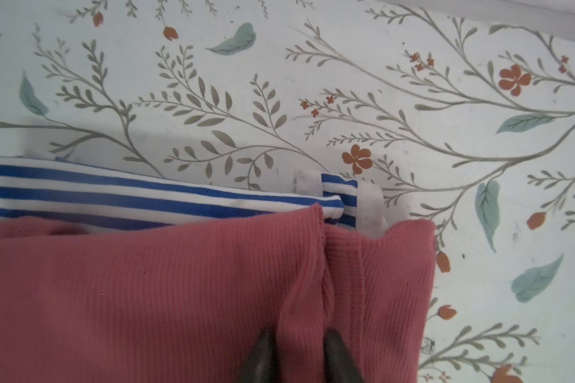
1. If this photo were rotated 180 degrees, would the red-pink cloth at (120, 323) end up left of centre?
No.
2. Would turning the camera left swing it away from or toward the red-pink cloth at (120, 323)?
Toward.
